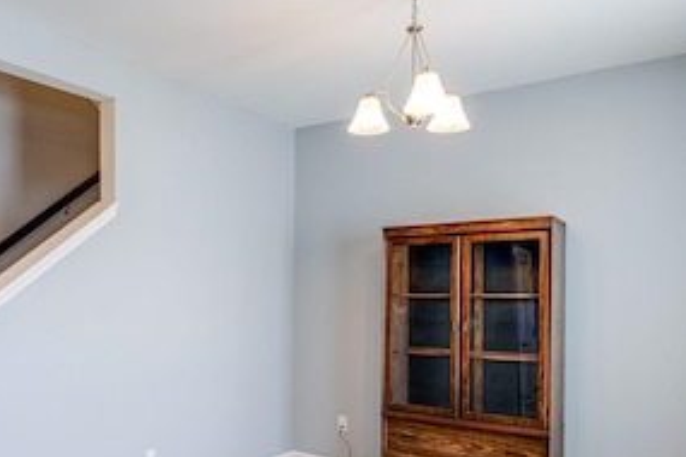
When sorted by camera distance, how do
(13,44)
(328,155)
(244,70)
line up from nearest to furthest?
(13,44) < (244,70) < (328,155)

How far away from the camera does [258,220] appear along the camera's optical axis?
456 cm

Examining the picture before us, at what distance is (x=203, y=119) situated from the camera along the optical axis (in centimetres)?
405

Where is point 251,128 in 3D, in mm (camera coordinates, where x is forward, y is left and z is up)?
(4536, 666, 674)

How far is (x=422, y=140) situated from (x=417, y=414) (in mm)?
1783

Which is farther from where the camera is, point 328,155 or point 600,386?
point 328,155

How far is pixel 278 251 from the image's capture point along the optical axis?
4760 mm

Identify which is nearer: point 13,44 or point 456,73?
point 13,44

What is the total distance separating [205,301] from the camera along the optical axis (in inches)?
157

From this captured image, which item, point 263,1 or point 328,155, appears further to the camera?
point 328,155

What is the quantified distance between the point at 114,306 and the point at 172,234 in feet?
2.04

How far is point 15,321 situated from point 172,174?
135 cm

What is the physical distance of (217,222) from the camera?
13.6 feet

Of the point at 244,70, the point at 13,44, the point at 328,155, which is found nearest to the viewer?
the point at 13,44

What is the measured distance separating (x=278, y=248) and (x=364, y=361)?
1022 mm

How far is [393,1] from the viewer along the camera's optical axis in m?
2.95

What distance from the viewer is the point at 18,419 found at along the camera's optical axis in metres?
2.71

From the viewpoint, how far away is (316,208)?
193 inches

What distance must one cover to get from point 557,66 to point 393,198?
4.05 feet

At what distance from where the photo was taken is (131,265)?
3.42 metres

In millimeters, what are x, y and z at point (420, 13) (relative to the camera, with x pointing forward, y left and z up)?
(3094, -296, 926)

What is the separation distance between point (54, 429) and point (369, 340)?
2336mm

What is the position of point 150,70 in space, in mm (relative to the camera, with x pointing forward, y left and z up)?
(3620, 1102, 877)
